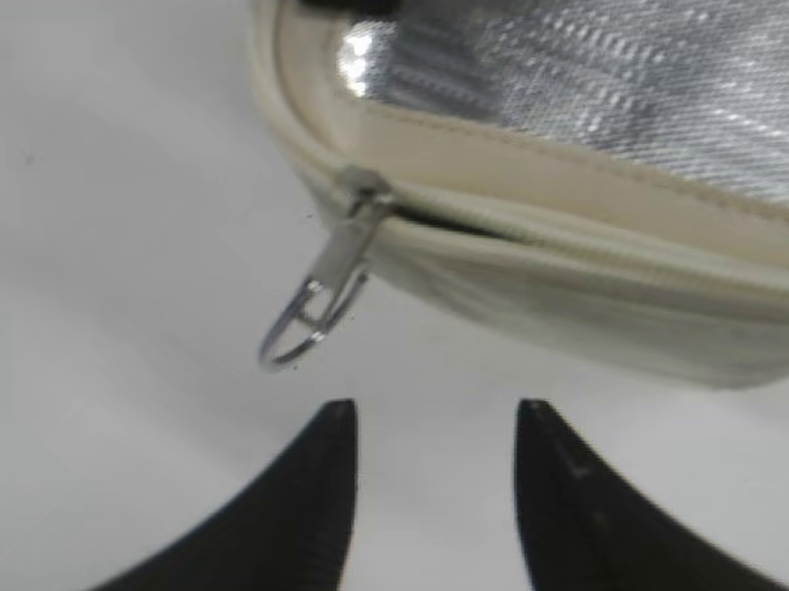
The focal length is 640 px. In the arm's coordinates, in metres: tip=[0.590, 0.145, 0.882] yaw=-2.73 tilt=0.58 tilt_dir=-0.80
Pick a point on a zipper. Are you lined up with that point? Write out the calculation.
Zipper: at (547, 230)
Spot straight below the gripper: (501, 420)
Offset right in the picture ≈ 0.023 m
Offset up in the picture ≈ 0.039 m
Picture right, in the arm's axes = (cos(yaw), sin(yaw)) = (cos(-2.73), sin(-2.73)) = (-0.916, -0.400)
Picture up, in the arm's axes = (-sin(yaw), cos(yaw)) = (0.400, -0.916)
Move = offset right × picture right + offset up × picture up = 0.023 × (-0.916, -0.400) + 0.039 × (0.400, -0.916) = (-0.005, -0.045) m
Goal = tip + move = (0.590, 0.145) + (-0.005, -0.045) = (0.585, 0.100) m
Length of the move = √((-0.005)² + (-0.045)²) = 0.045 m
Lined up (within 0.02 m)? 0.045 ≥ 0.02, so no
